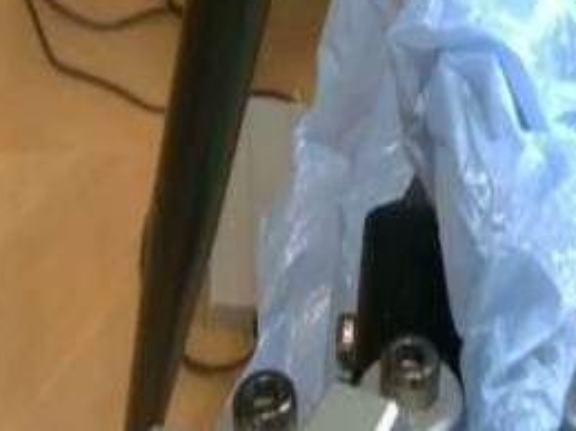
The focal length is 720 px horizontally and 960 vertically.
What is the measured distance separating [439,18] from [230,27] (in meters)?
0.32

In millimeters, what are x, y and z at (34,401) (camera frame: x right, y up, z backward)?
(-262, -148, -827)

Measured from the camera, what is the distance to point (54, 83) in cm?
101.6

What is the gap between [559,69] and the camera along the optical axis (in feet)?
0.32

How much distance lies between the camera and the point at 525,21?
0.315 feet

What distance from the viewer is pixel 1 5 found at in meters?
1.06

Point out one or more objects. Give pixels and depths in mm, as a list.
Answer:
- black table leg [225, 25]: 402 mm

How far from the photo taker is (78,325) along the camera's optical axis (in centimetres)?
87.3

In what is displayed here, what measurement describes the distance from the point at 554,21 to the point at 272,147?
885mm

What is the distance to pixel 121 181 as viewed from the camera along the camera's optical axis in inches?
38.09

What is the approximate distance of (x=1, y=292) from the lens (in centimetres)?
87.5

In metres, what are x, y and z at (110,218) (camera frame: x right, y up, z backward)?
(-0.212, -0.003, -0.941)

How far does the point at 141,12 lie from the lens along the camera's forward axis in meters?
1.10

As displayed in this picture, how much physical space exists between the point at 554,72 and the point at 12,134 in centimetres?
95.0
